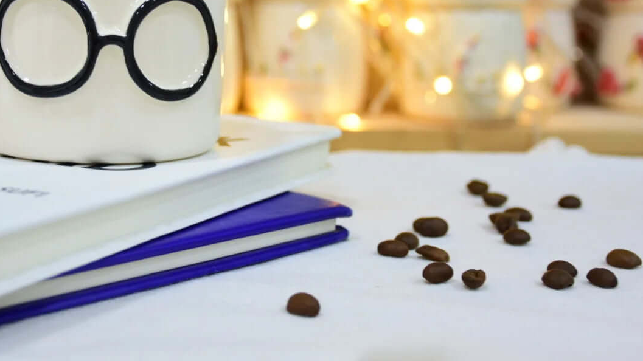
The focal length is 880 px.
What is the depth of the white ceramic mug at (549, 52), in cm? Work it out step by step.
Endpoints: (551, 7), (553, 109)
Physical size ≈ 12.7 cm
Apparent size = √((553 − 551)² + (109 − 7)²) = 102 px
Distance = focal length × physical size ÷ apparent size = 880 × 12.7 ÷ 102 = 109.6 cm
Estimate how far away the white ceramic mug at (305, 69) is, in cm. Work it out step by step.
Endpoints: (244, 65), (368, 65)
Physical size ≈ 13.9 cm
Apparent size = 368 − 244 = 124 px
Distance = focal length × physical size ÷ apparent size = 880 × 13.9 ÷ 124 = 98.6 cm
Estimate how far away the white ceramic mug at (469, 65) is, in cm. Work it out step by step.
Endpoints: (397, 65), (526, 65)
Physical size ≈ 14.6 cm
Apparent size = 526 − 397 = 129 px
Distance = focal length × physical size ÷ apparent size = 880 × 14.6 ÷ 129 = 99.6 cm
